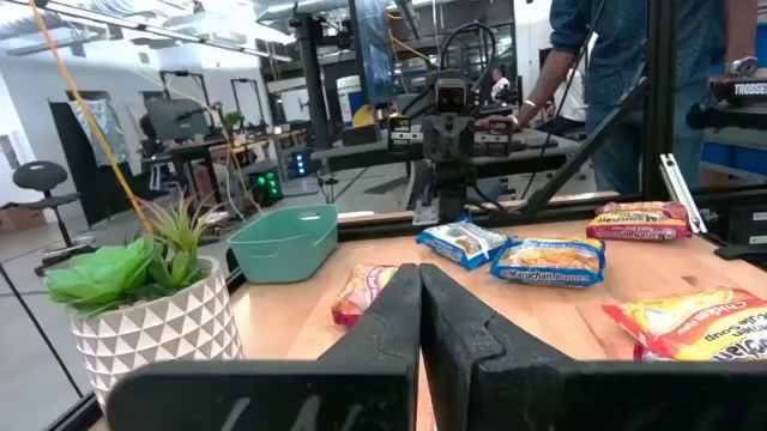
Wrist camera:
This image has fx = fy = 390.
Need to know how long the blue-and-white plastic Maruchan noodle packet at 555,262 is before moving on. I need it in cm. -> 13.3cm
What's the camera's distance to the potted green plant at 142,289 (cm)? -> 33.1cm
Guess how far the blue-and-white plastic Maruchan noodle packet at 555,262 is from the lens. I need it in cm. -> 47.9cm
